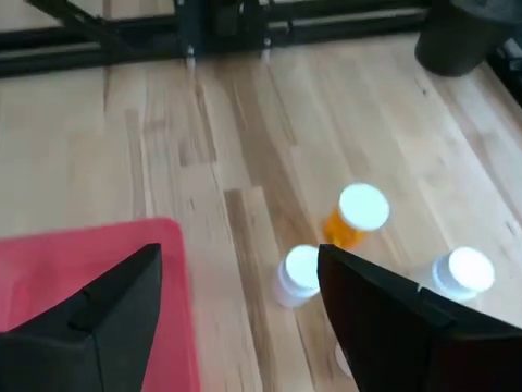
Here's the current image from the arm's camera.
width of the white cap at (x=363, y=205): 1.7 inches.
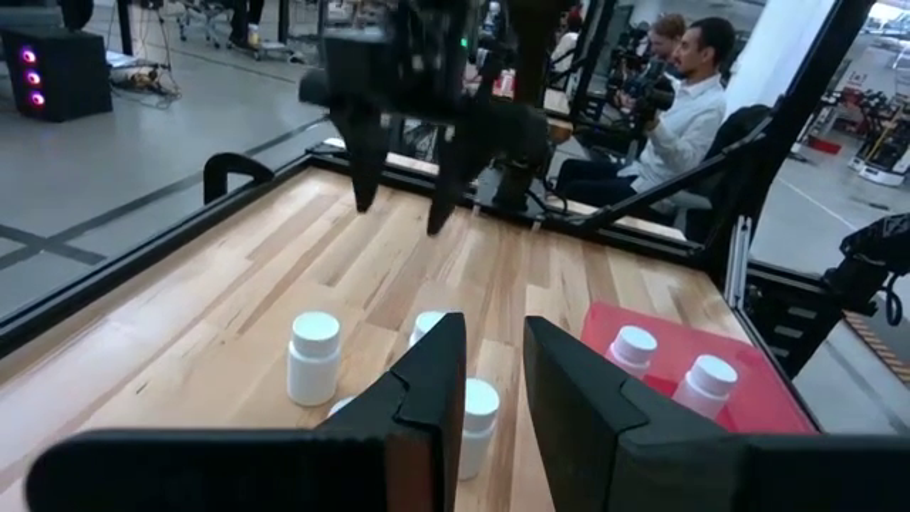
width of the white bottle at (x=314, y=349): 1.5 inches.
